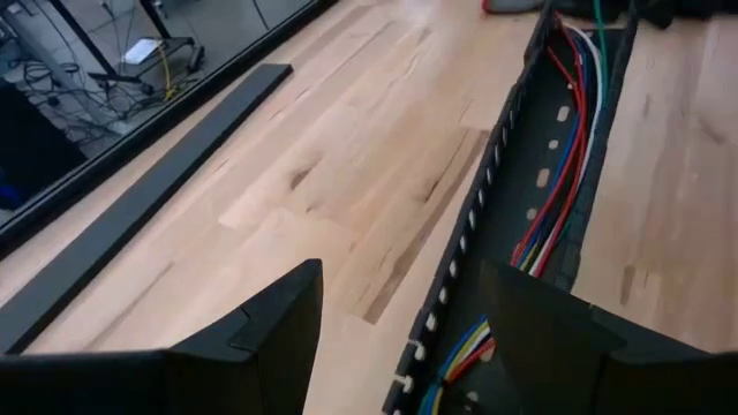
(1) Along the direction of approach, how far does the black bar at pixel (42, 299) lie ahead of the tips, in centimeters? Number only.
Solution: 13.9
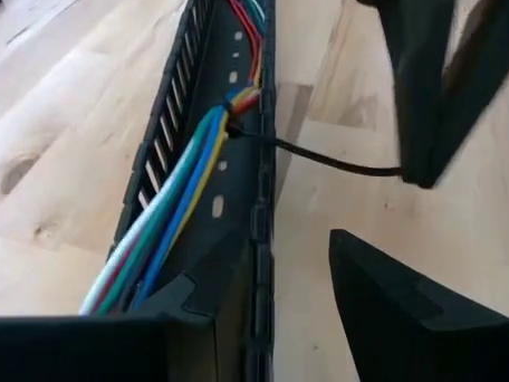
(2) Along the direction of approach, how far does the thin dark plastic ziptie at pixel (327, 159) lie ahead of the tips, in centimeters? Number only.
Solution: 8.6
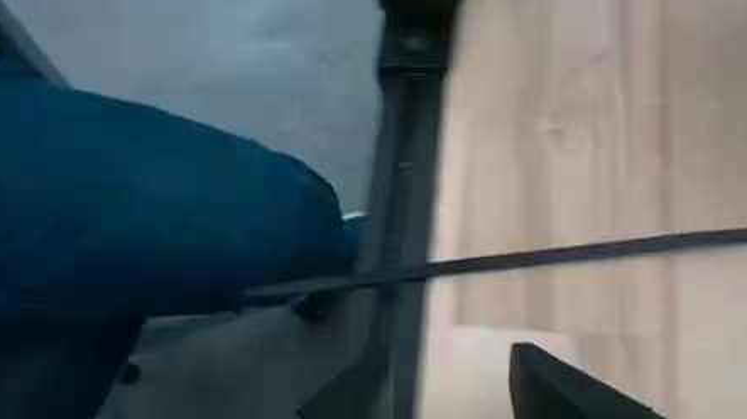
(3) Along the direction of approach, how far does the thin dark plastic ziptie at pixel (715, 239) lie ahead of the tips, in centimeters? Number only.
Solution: 4.1
